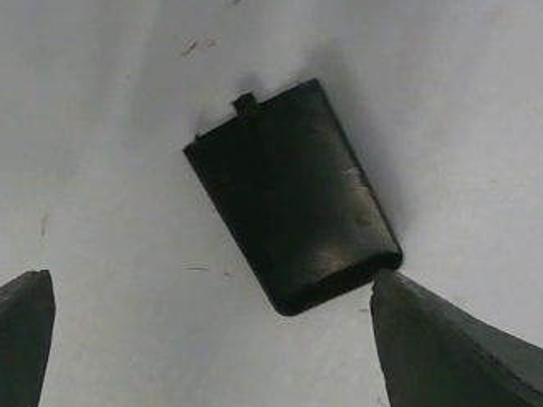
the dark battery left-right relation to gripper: Right.
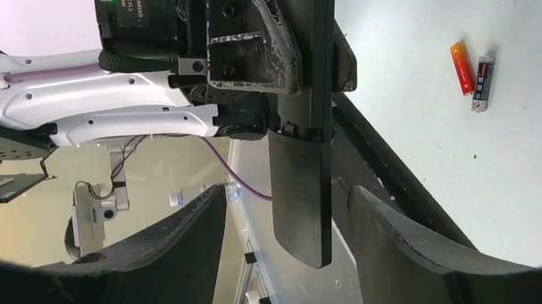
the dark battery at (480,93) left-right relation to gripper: Right.
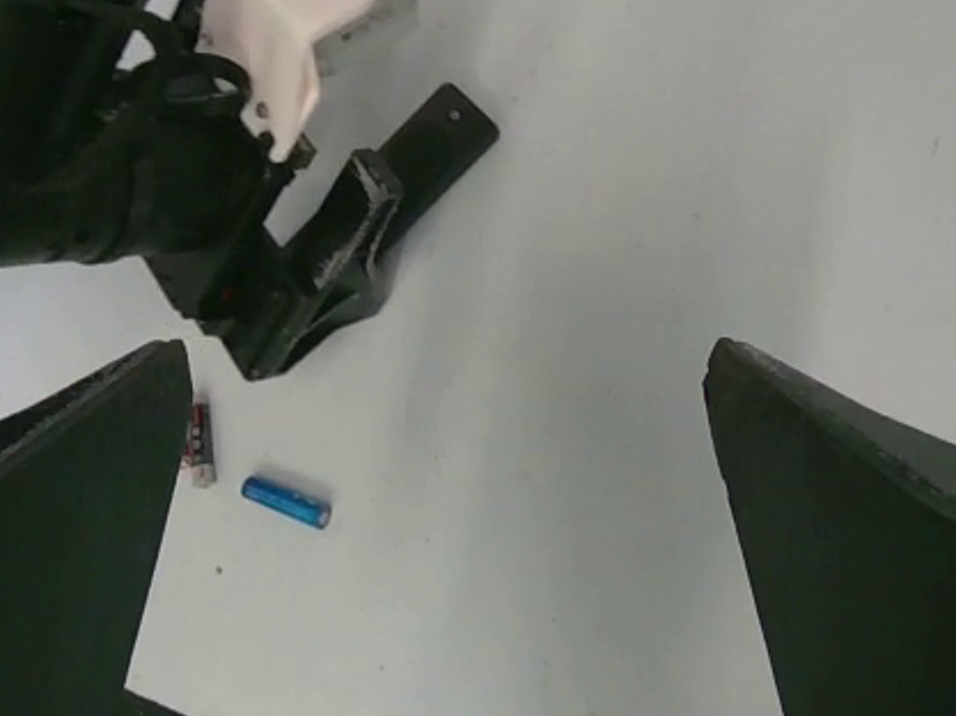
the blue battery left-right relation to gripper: Left.
